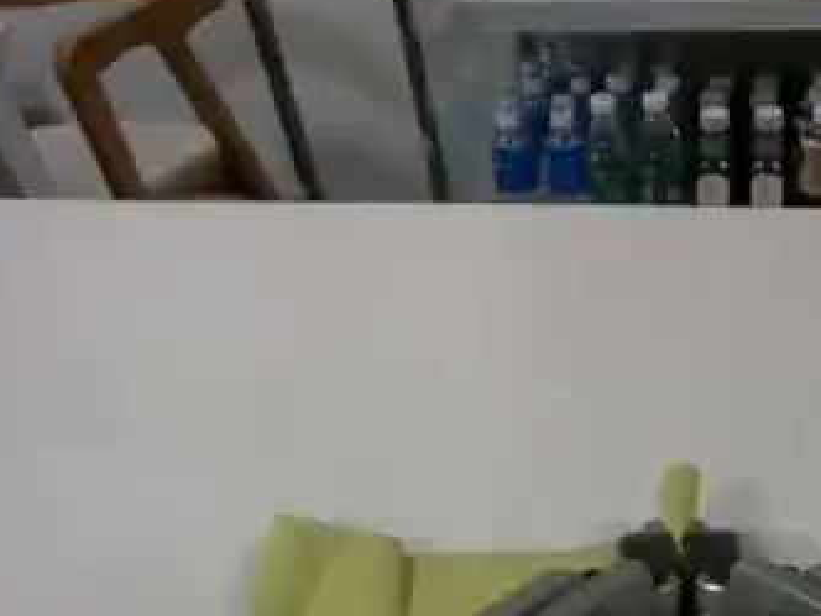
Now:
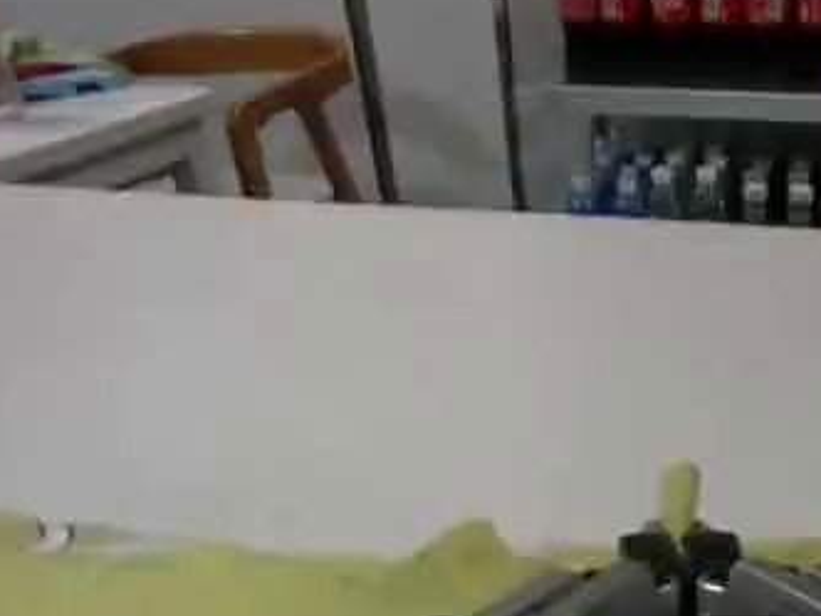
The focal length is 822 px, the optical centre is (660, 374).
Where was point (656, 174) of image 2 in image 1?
[596, 102]
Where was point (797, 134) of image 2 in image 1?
[760, 43]
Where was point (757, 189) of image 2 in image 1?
[717, 116]
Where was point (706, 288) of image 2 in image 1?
[671, 337]
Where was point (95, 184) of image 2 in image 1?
out of view
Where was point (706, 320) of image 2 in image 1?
[676, 408]
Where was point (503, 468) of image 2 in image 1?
out of view
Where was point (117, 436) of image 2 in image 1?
out of view
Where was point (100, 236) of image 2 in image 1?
out of view
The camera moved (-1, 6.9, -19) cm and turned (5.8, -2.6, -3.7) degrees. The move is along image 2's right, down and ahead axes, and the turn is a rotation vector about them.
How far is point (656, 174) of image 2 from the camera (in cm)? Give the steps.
Same point in image 1: (596, 102)
Lens distortion: small
Without the rotation = (596, 102) rotated by (-5.8, 2.6, 3.7) degrees = (649, 190)
Parallax in y = 190 - 174 = 16 px
Pixels from centre = 190 - 374 = -184 px
Depth = (focal length * move down - pixels from centre * move ahead) / parallax = (822 * 6.9 - (-184) * (-19)) / 16 = (5671.8 - 3496) / 16 = 2175.8 / 16 = 136.0 cm
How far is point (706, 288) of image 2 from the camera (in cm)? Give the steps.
Same point in image 1: (671, 337)
Lens distortion: small
Without the rotation = (671, 337) rotated by (-5.8, 2.6, 3.7) degrees = (708, 422)
Parallax in y = 422 - 288 = 134 px
Pixels from centre = 422 - 374 = 48 px
Depth = (focal length * move down - pixels from centre * move ahead) / parallax = (822 * 6.9 - 48 * (-19)) / 134 = (5671.8 - (-912)) / 134 = 6583.8 / 134 = 49.1 cm
